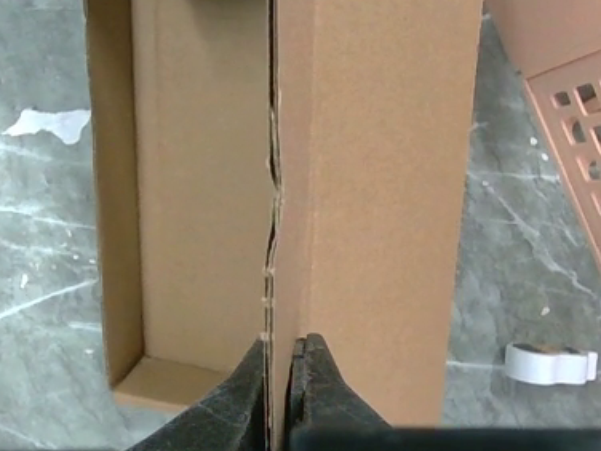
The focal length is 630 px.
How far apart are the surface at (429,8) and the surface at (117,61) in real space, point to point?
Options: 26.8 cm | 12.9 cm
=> 12.9 cm
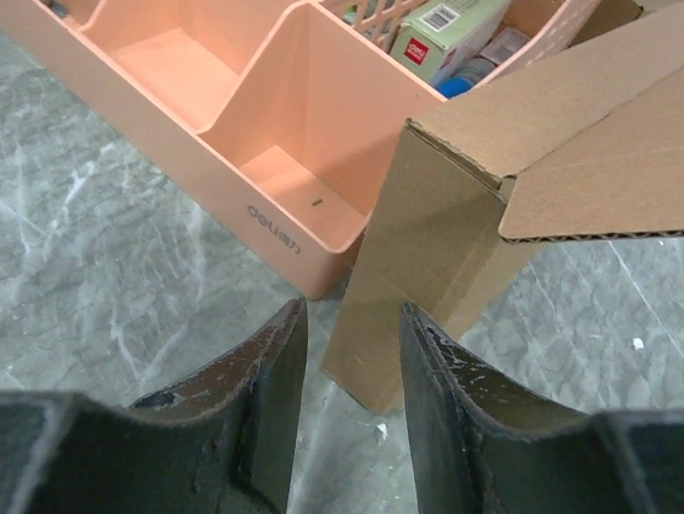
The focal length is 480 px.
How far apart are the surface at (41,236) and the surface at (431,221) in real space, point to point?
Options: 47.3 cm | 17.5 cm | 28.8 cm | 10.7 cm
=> 17.5 cm
